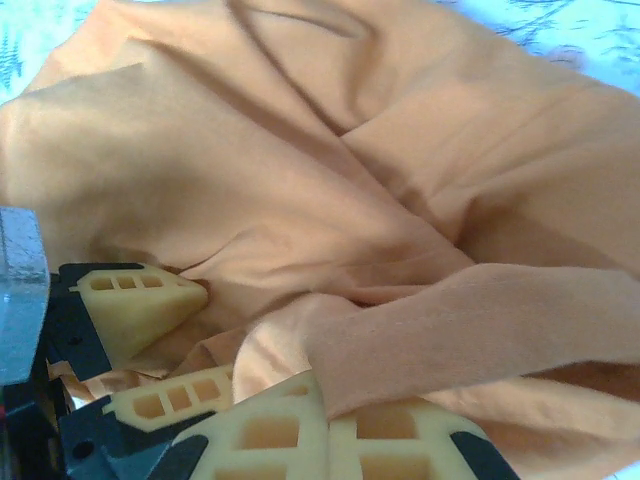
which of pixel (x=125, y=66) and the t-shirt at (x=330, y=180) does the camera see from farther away pixel (x=125, y=66)
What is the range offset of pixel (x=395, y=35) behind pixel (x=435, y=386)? about 121 millimeters
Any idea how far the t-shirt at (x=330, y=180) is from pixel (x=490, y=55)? about 90 millimeters
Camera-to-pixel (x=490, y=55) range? about 170 millimeters
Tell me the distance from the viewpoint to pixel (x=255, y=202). about 186 millimeters
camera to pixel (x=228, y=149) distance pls about 182 millimeters
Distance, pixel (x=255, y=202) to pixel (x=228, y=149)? about 27 millimeters
